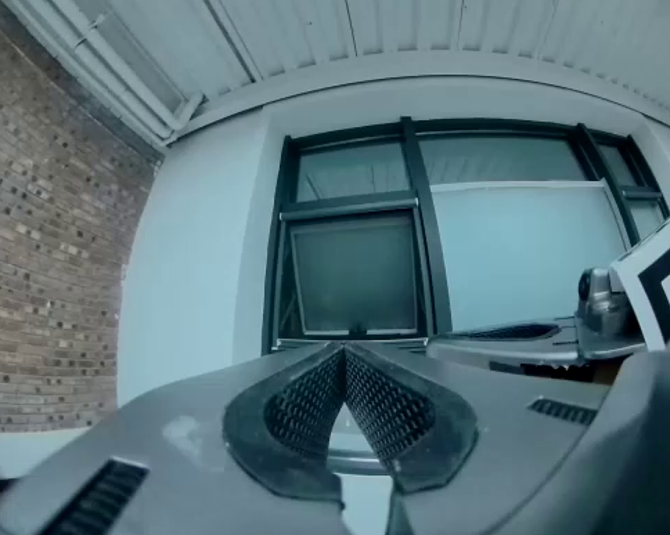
(1) At what distance from the camera does point column 238, row 271 appear (centimetres)? A rough figure will do.
Solution: 83
(2) At what distance from the camera does point column 187, row 165 appear (centimetres)? A rough figure will do.
Solution: 108
(3) At what distance from the camera does point column 424, row 277 appear (centimetres)? A rough figure will do.
Solution: 95
(4) At what distance from the camera does point column 346, row 248 appear (centimetres)? A rough figure will do.
Solution: 115
(5) At what distance from the camera does point column 370, row 90 appear (centimetres)? A rough figure will do.
Solution: 90
